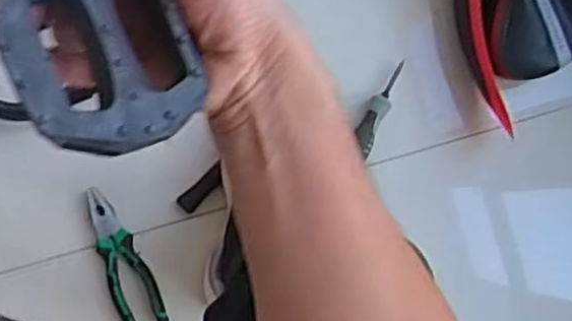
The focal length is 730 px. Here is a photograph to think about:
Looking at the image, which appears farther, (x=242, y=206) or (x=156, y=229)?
(x=156, y=229)

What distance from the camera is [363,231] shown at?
35.2 cm

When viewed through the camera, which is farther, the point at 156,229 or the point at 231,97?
the point at 156,229

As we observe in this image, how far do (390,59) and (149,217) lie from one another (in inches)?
14.21

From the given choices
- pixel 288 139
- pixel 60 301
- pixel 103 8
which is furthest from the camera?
pixel 60 301

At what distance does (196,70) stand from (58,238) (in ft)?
2.021

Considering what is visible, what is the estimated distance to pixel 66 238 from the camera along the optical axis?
0.885 meters

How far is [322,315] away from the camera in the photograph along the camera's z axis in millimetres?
349

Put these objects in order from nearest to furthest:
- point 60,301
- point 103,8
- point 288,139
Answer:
point 103,8
point 288,139
point 60,301

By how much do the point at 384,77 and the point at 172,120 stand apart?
633 mm

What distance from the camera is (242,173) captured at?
1.211 feet

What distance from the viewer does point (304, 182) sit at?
35.5 cm

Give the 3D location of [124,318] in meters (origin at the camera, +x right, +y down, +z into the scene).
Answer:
(-0.200, 0.195, 0.892)

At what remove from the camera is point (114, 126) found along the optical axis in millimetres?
310

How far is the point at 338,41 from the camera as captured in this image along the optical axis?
0.942 m

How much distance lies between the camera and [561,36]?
0.838 meters

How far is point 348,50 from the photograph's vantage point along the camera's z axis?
938 mm

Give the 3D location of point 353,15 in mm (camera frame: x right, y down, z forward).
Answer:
(86, -185, 939)

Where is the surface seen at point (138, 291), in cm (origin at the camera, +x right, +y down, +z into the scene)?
(-18.3, 16.3, 89.9)

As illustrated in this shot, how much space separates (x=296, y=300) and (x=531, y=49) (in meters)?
0.609

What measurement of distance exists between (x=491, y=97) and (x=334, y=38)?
0.214 metres

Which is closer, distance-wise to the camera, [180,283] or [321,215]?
[321,215]

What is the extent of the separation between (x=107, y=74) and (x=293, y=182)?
0.335 feet
